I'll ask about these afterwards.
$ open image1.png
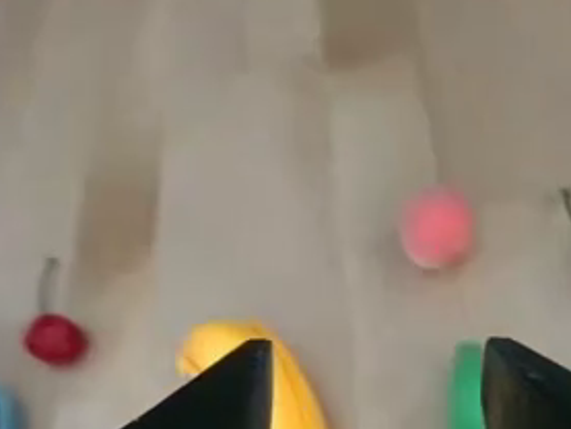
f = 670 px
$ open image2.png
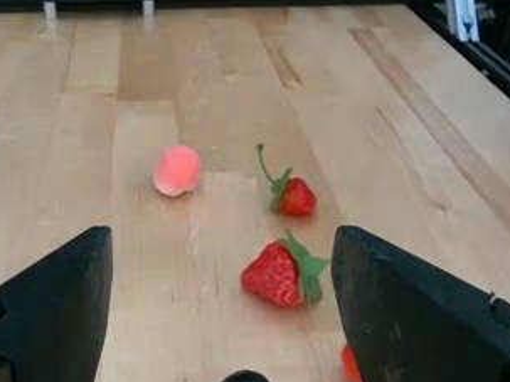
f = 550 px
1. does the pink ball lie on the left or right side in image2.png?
left
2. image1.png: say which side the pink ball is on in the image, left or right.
right
